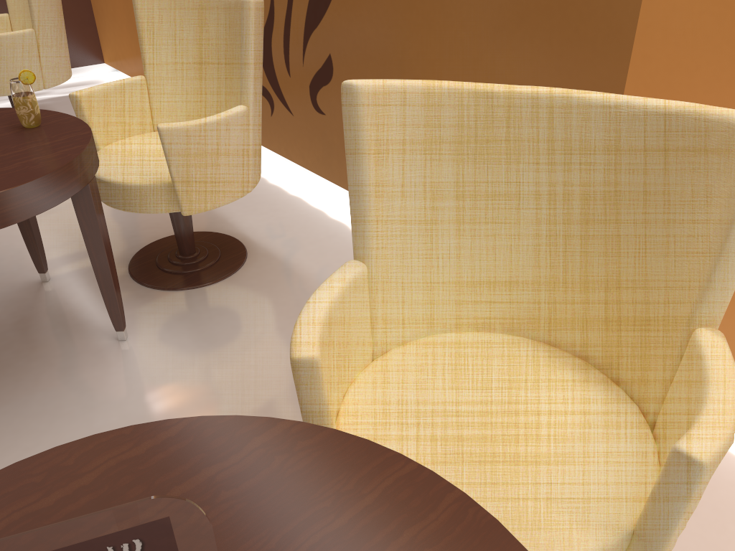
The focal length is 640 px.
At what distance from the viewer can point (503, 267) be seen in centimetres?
135

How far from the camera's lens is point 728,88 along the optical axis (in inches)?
59.5

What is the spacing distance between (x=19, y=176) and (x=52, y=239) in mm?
1257

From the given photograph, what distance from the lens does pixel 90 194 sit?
1.87 meters

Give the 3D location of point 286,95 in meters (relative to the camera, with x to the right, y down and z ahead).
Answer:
(-0.40, -0.88, 3.12)

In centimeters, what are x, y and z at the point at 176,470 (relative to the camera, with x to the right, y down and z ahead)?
(-24, 25, 81)

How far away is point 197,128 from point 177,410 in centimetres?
89

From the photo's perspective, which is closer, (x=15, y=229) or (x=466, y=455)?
(x=466, y=455)

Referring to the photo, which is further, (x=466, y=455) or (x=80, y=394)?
(x=80, y=394)

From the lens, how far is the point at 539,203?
1274 millimetres

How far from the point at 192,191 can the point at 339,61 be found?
95cm

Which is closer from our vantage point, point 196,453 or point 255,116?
point 196,453

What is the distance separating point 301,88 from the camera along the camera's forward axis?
2989 millimetres

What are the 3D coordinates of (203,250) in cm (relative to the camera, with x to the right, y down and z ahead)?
(-68, -10, 264)

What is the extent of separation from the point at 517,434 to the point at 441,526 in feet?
1.48

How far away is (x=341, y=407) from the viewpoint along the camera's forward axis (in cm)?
122

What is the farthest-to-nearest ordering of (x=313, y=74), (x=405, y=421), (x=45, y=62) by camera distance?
(x=45, y=62), (x=313, y=74), (x=405, y=421)

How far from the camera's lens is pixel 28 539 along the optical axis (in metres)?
0.35

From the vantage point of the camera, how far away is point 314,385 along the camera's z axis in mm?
1044

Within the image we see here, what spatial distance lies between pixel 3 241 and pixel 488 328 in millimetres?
2336

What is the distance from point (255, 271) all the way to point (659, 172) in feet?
5.70

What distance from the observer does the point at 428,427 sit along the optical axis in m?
1.17

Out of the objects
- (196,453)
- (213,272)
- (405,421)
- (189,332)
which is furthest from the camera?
(213,272)
